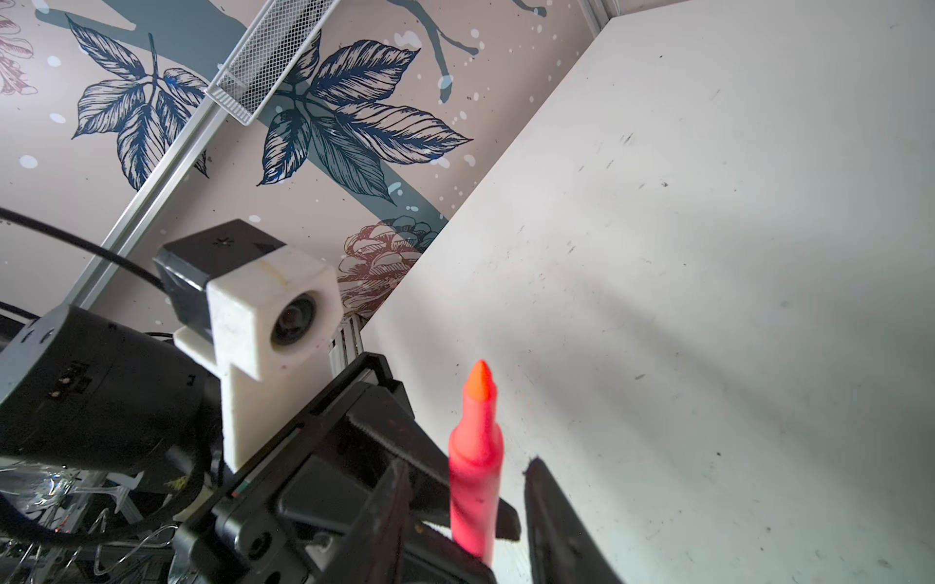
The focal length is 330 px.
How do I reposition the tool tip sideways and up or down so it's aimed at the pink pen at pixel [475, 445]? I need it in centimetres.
0.3 centimeters right and 1.9 centimeters up should do it.

